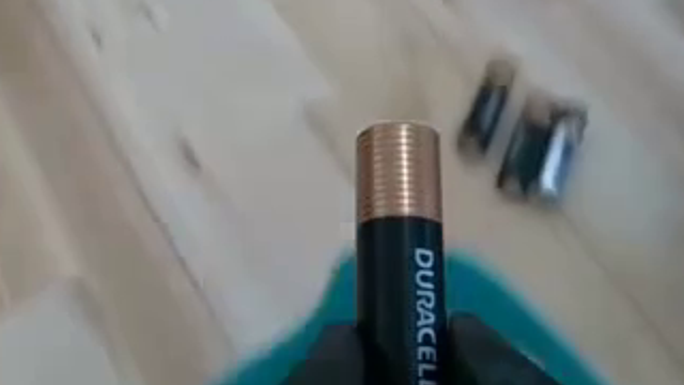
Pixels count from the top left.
Straight-line distance, the battery near (396, 276) to point (680, 330): 21.8 centimetres.
A straight line from point (219, 274) to point (37, 236) would be 7.1 centimetres long.
Of the battery near (396, 276) and point (37, 236), the one sitting further away is point (37, 236).
From the lens, point (398, 33) is about 33.3 centimetres away.
Point (400, 375) lies at a distance from point (251, 383) of about 11.3 centimetres.
As the crow flies, point (240, 193) to point (398, 33) is 11.5 centimetres.
Of the two, point (251, 383) and point (219, 274), the farther is point (219, 274).
